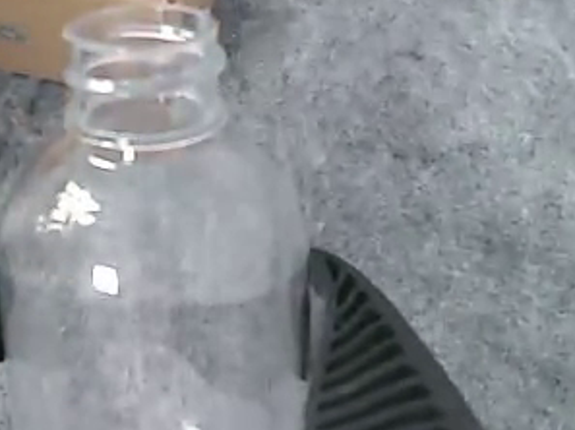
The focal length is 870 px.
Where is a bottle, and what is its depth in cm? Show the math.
Location: (151, 237)
Edges: (2, 299), (301, 299)
Size in pixels = 301 - 2 = 299 px
Real size ≈ 4.2 cm
Depth = focal length * real size / size in pixels = 870 * 4.2 / 299 = 12.2 cm
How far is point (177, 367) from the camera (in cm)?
11.9
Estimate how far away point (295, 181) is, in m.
0.212
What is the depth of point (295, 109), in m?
0.218
